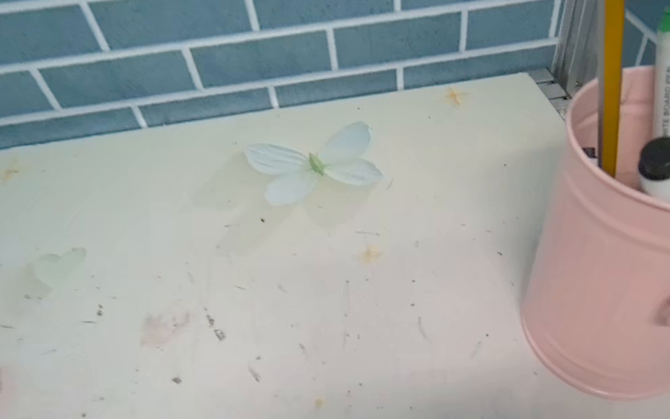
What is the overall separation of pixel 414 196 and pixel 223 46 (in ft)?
0.756

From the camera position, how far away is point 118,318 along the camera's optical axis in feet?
0.984

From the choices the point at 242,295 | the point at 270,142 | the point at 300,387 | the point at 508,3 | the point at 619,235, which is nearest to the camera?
the point at 619,235

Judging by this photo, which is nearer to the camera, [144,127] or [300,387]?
[300,387]

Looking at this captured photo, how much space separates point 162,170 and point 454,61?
29.0 centimetres

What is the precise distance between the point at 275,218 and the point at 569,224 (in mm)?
217

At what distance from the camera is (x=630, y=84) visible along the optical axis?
208 mm

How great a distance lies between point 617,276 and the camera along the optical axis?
0.558ft

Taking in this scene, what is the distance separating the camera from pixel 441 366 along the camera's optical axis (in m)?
0.239

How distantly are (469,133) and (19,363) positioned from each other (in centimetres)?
34.7

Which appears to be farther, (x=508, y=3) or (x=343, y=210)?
(x=508, y=3)

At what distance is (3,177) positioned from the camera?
0.429 meters

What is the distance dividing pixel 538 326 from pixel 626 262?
0.076m

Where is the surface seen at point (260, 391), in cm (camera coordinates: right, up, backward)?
(-4.0, -9.3, -24.6)

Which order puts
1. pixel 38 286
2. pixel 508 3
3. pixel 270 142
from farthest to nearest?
pixel 508 3
pixel 270 142
pixel 38 286

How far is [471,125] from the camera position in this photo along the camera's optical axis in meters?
0.399

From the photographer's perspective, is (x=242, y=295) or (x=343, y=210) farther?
(x=343, y=210)

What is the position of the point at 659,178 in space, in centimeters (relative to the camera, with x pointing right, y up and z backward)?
(10.7, 1.0, -14.2)

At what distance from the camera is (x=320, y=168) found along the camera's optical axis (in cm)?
38.5

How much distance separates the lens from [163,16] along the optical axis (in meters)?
0.442

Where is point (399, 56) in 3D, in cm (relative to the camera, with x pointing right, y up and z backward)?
(6.7, 13.5, -46.9)

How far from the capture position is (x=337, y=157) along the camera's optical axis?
0.393 metres

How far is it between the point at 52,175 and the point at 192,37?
16.0cm
